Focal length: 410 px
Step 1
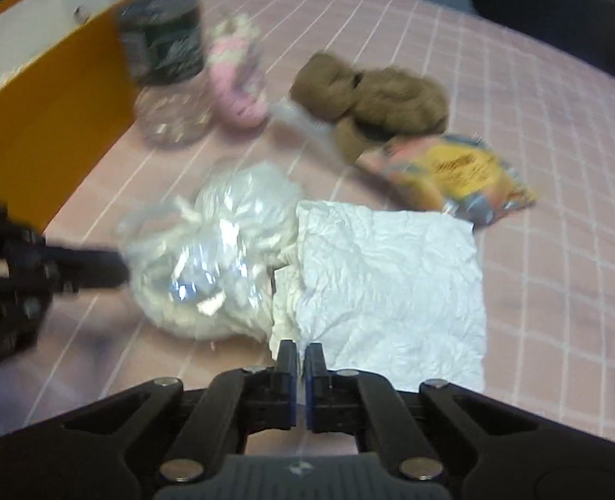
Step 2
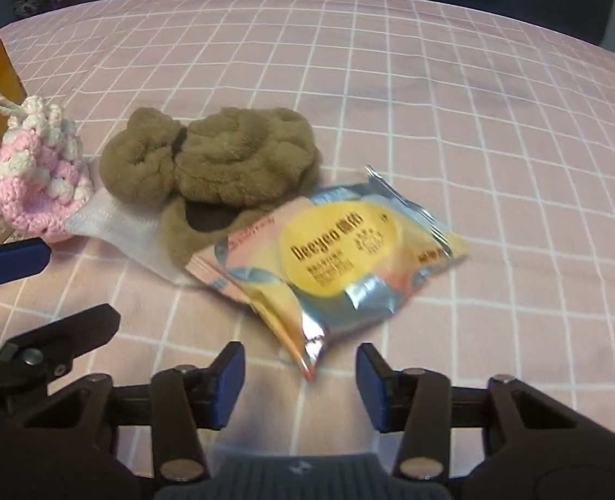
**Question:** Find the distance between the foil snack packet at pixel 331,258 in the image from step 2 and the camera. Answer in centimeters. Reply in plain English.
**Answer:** 21 cm or so.

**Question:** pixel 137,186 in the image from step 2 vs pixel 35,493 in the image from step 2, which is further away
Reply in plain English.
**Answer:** I'd go with pixel 137,186 in the image from step 2.

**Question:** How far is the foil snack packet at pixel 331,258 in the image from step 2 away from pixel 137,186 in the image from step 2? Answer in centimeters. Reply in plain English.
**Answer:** 11 cm or so.

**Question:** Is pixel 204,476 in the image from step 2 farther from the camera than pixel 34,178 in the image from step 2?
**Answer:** No

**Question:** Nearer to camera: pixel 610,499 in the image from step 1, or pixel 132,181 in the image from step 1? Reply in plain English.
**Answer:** Closer: pixel 610,499 in the image from step 1

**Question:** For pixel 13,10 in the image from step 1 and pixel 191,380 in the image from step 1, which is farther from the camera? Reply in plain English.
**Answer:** Farther: pixel 13,10 in the image from step 1

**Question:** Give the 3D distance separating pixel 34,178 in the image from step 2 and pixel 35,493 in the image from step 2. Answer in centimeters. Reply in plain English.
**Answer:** I'd say 21 cm.

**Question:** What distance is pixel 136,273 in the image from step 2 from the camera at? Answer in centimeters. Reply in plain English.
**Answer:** I'd estimate 23 cm.

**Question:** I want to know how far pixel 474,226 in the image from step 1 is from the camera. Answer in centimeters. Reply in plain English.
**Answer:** I'd say 29 cm.

